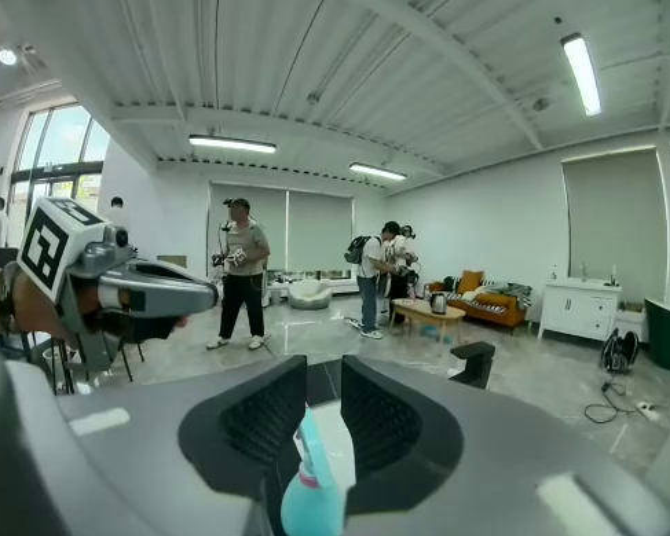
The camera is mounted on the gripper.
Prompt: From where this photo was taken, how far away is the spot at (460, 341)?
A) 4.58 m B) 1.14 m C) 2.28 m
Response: C

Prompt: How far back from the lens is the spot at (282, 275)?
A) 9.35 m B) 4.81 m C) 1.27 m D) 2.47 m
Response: B

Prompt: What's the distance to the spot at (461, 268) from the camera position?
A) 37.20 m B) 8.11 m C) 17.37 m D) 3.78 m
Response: D

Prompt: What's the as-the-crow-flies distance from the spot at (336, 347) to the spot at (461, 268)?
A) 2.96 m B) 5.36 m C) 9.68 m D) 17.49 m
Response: A

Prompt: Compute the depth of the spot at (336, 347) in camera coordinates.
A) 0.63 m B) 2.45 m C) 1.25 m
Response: B

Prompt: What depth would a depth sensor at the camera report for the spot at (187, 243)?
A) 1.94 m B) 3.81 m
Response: B

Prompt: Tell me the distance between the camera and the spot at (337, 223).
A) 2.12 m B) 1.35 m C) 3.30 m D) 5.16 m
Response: D

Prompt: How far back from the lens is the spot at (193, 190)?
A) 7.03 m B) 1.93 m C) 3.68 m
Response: C

